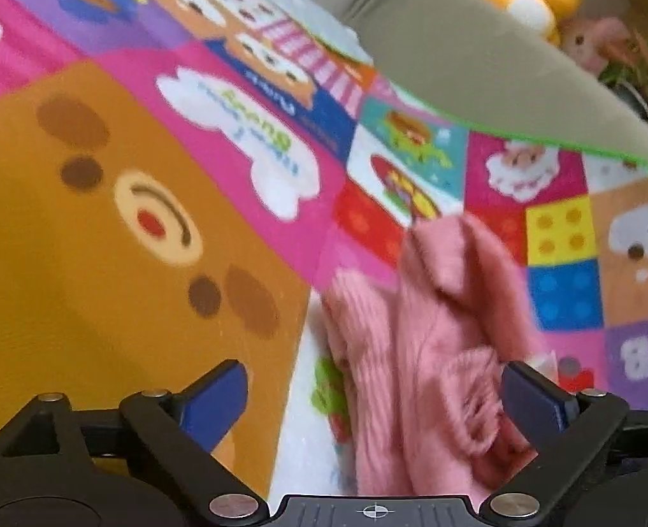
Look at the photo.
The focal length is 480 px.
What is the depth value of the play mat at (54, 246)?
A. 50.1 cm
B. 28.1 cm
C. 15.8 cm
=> C
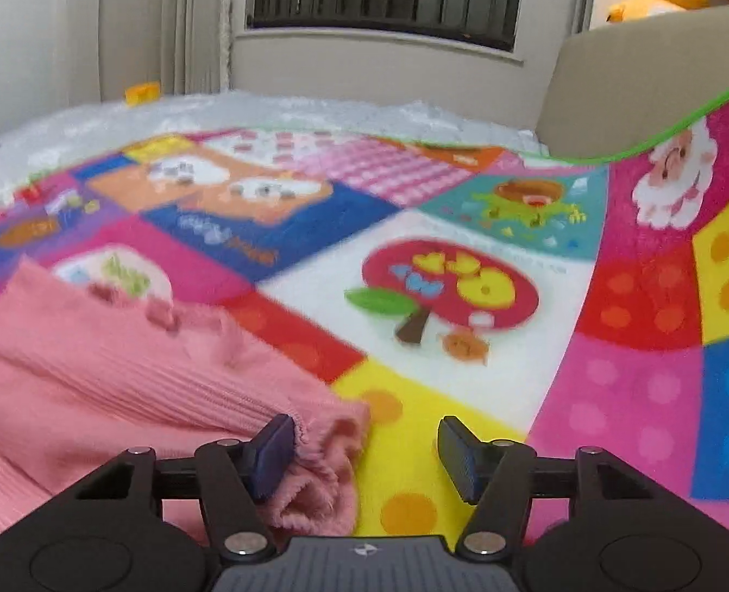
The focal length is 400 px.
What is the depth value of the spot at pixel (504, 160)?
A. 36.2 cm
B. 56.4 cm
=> B
